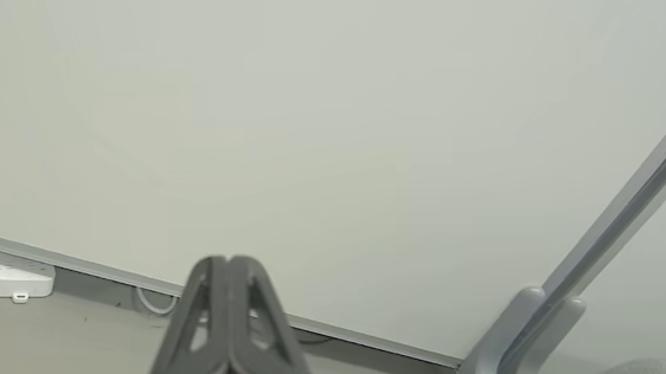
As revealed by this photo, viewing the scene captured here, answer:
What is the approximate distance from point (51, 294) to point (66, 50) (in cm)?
34.9

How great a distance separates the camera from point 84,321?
2.410 ft

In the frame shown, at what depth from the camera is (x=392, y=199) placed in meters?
0.758

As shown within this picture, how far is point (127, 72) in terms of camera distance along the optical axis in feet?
2.012

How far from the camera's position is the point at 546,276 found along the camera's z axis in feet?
2.861

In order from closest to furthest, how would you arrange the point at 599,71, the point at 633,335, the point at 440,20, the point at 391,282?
the point at 440,20 < the point at 599,71 < the point at 391,282 < the point at 633,335

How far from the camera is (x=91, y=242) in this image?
2.303 feet

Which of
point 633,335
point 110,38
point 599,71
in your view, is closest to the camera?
point 110,38

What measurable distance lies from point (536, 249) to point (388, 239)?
0.211 metres

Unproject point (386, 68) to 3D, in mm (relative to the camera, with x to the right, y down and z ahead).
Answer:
(56, -131, 672)

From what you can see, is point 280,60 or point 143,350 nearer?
point 280,60

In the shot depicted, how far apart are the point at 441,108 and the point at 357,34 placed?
0.136 m

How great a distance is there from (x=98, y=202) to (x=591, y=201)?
634mm

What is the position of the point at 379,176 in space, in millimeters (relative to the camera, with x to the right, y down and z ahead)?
(54, -12, 738)

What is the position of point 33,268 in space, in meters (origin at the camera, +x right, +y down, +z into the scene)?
(-0.399, 0.106, 0.724)

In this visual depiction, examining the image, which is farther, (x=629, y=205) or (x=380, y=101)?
(x=629, y=205)

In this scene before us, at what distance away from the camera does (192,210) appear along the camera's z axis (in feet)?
2.324

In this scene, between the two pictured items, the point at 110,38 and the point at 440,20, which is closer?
the point at 110,38

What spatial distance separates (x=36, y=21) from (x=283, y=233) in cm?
37.8

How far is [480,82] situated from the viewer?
2.309 ft

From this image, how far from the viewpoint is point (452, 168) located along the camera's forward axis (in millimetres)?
753

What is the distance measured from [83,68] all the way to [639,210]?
731 millimetres

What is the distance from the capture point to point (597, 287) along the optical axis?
2.989 ft
